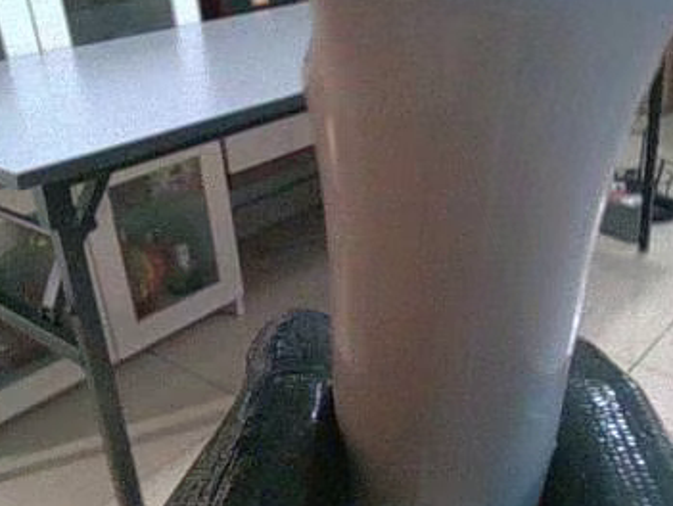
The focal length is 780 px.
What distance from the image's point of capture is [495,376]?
5.9 cm

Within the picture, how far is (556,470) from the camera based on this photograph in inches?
2.70

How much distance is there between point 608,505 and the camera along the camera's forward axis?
2.39 inches

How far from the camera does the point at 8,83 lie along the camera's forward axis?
100.5 cm

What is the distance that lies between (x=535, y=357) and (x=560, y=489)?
0.015 metres

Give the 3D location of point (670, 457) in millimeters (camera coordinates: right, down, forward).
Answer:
(29, 18, 67)

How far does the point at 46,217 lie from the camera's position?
706mm

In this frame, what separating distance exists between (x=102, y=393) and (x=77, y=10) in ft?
2.376

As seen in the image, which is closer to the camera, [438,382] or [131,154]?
[438,382]

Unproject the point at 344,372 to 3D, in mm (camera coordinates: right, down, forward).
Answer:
(1, 10, 65)

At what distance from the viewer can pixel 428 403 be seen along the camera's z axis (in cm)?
6.0

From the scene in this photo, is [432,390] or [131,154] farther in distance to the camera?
[131,154]

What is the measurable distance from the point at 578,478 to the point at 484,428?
1.1 cm

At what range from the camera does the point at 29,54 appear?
47.80 inches

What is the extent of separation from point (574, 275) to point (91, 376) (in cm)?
78.5

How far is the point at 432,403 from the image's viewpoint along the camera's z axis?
0.196ft

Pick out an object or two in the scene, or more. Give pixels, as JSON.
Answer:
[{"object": "handle", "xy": [489, 207]}]
